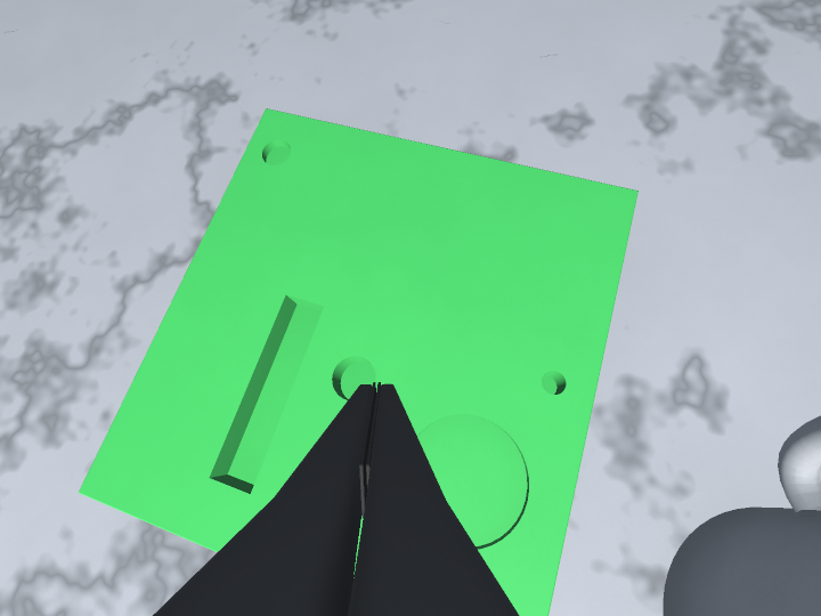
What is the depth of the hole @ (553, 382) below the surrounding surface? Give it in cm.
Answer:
approx. 1.4 centimetres
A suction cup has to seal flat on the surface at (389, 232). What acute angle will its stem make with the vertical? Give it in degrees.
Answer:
approx. 0 degrees
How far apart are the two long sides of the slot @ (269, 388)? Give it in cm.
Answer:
approx. 1.8 centimetres
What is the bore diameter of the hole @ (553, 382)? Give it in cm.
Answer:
approx. 0.9 centimetres
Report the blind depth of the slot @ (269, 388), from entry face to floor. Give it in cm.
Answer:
approx. 1.4 centimetres
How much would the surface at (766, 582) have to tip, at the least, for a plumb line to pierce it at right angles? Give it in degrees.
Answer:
approx. 87 degrees
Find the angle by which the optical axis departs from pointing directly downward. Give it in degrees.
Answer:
approx. 17 degrees
